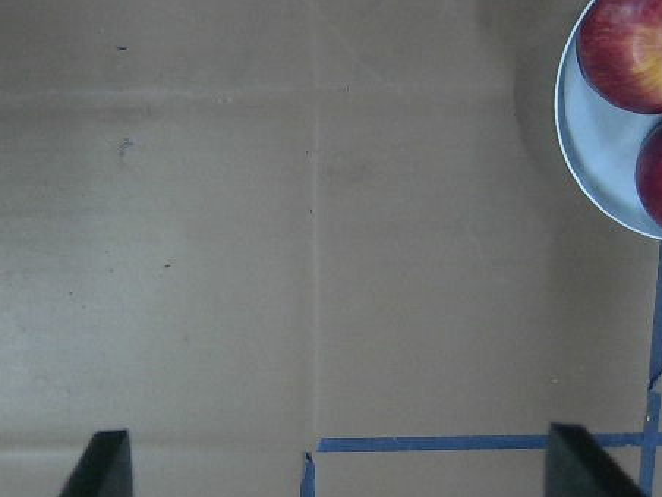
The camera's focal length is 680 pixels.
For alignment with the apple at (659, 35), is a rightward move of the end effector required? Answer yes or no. yes
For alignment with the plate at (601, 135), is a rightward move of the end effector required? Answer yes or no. yes
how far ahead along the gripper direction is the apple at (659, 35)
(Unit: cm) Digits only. 21.1
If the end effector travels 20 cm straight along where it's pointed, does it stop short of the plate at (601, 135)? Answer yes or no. yes
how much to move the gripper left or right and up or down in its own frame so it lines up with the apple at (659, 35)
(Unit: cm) 18.3 to the right, then 12.3 up
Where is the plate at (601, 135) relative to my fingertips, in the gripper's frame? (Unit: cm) 18.5 to the right, then 7.0 up, then 27.8 forward
